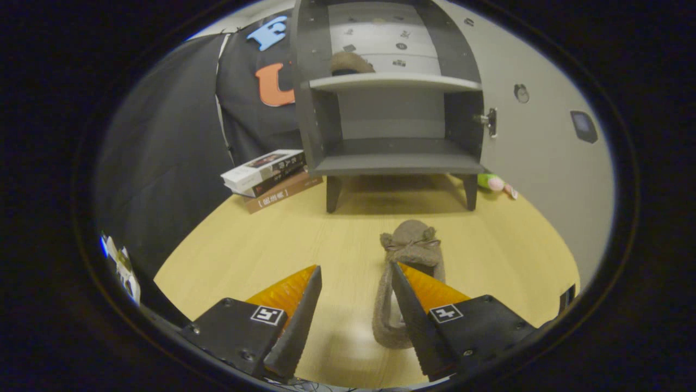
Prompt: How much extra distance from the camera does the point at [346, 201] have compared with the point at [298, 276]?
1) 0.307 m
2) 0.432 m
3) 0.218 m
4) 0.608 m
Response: 1

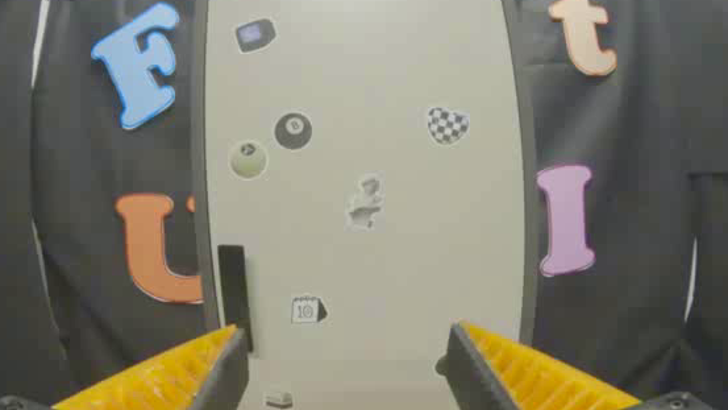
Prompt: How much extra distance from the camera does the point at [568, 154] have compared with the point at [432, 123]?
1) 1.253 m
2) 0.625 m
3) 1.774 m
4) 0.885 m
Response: 2

